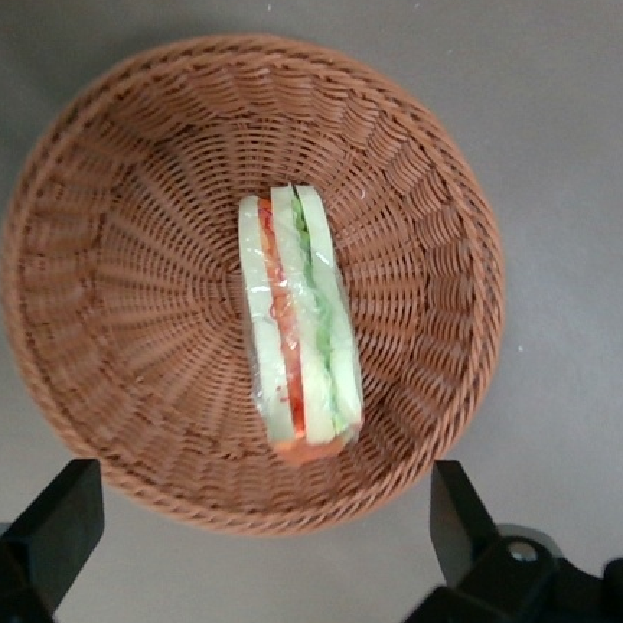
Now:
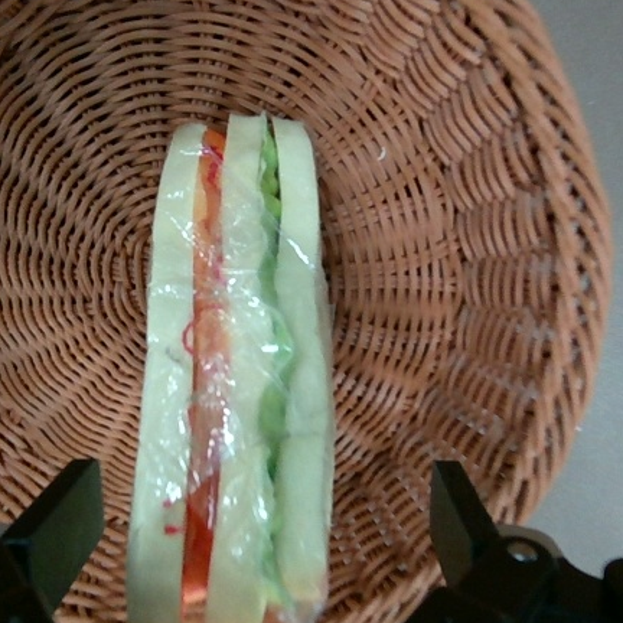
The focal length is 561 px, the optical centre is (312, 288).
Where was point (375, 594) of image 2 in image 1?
[400, 462]
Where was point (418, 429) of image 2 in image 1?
[415, 362]
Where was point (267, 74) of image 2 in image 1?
[287, 159]
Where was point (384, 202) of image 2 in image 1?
[369, 223]
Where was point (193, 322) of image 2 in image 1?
[274, 303]
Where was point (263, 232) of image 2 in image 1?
[302, 251]
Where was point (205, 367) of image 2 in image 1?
[284, 324]
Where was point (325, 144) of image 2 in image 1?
[328, 195]
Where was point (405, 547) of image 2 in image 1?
[415, 432]
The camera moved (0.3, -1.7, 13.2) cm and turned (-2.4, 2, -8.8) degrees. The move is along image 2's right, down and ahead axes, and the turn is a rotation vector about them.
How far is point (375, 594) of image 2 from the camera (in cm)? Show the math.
In image 1: (400, 462)
Lens distortion: small
With the camera's turn undone = (400, 462) rotated by (2.4, -2, 8.8) degrees = (354, 446)
Shift in y = 446 − 594 = -148 px
Pixels from centre = 446 − 288 = 158 px
Depth = (focal length × move down − pixels from centre × move ahead) / shift = (561 × (-1.7) − 158 × 13.2) / (-148) = (-953.7 − 2085.6) / (-148) = -3039.3 / (-148) = 20.5 cm
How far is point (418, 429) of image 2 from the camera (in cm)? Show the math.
In image 1: (415, 362)
Lens distortion: small
With the camera's turn undone = (415, 362) rotated by (2.4, -2, 8.8) degrees = (384, 351)
Shift in y = 351 − 429 = -78 px
Pixels from centre = 351 − 288 = 63 px
Depth = (focal length × move down − pixels from centre × move ahead) / shift = (561 × (-1.7) − 63 × 13.2) / (-78) = (-953.7 − 831.6) / (-78) = -1785.3 / (-78) = 22.9 cm
